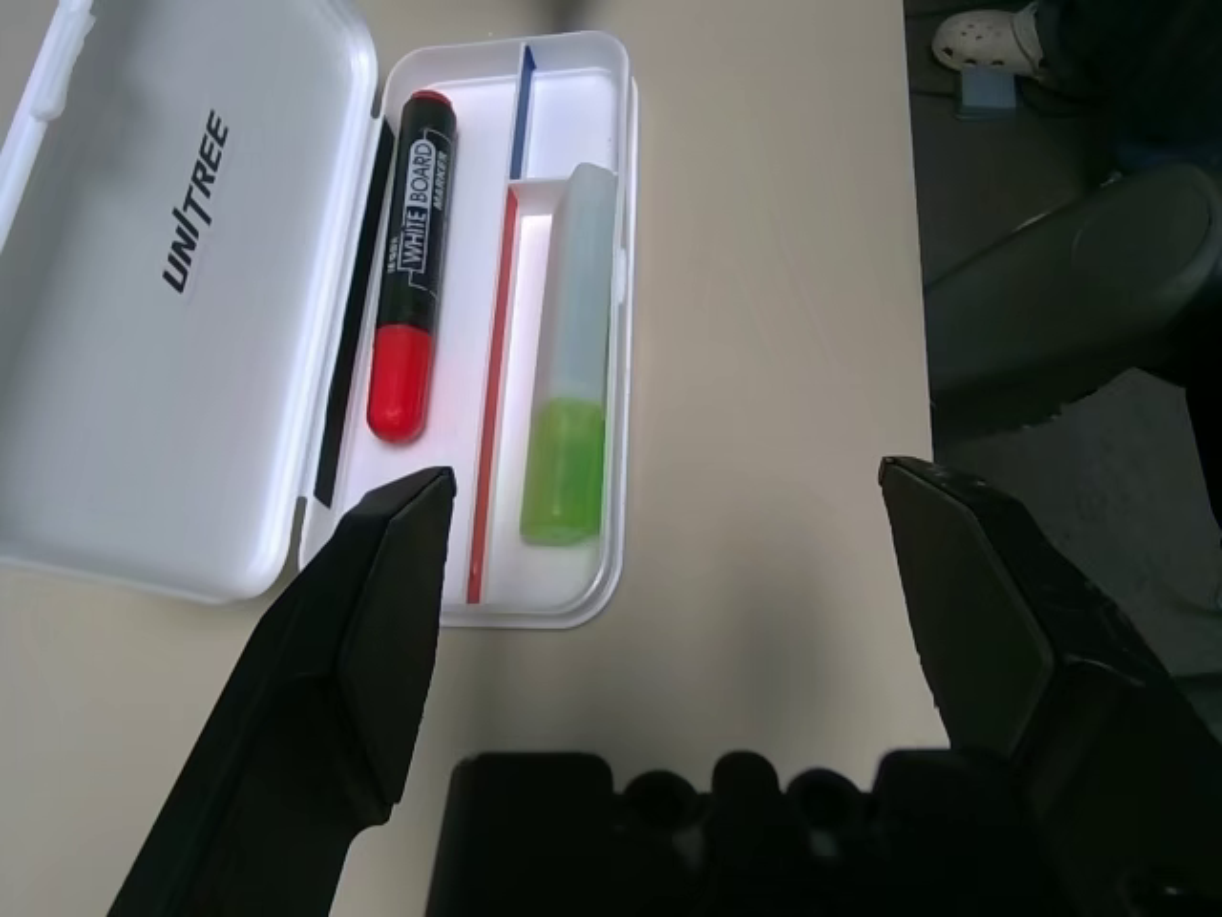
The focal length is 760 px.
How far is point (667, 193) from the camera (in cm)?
24.4
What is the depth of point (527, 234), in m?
0.241
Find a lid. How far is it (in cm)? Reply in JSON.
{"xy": [176, 256], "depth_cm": 18.6}
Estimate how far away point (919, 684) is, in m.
0.180
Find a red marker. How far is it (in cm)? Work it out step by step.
Pixel: (401, 373)
Opposite edges: (386, 263), (439, 268)
Span in the image = √((439 - 386)² + (268 - 263)²) = 53 px
Real span ≈ 1.6 cm
Distance = focal length × real span / span in the image = 760 × 1.6 / 53 = 22.9 cm
